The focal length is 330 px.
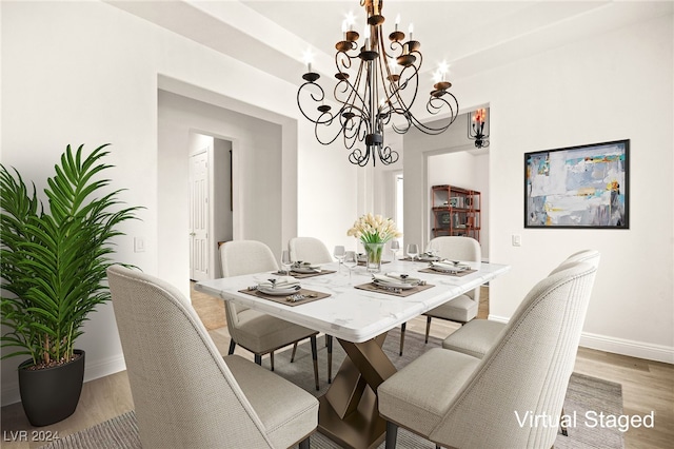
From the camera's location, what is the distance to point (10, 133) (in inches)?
75.9

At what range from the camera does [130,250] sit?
94.9 inches

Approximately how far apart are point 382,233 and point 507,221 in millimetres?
1881

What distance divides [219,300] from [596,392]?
3.99 meters

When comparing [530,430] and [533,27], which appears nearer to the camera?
[530,430]

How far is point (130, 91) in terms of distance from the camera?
2416 mm

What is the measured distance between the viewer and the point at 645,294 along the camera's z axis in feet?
8.54

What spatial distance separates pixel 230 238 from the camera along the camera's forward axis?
564 cm

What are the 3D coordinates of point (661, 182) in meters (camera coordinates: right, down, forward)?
(2.48, -0.32, 2.52)

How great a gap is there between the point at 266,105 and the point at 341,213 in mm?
1707

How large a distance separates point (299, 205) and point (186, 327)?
320cm

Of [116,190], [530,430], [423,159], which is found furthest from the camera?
[423,159]

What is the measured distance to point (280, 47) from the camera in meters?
2.93

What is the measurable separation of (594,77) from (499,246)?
1640 mm

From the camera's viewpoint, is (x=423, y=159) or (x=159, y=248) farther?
(x=423, y=159)

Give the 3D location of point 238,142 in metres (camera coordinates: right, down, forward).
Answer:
(-1.34, -1.11, 4.48)

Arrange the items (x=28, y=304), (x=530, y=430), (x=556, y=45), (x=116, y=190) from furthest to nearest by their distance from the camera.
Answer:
(x=556, y=45)
(x=116, y=190)
(x=28, y=304)
(x=530, y=430)

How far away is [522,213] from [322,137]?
245cm

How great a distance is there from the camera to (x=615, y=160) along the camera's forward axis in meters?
2.68

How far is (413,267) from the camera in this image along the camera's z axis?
88.3 inches

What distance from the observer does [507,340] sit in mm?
863

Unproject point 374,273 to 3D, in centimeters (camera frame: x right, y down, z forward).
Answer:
(23, 30, 200)
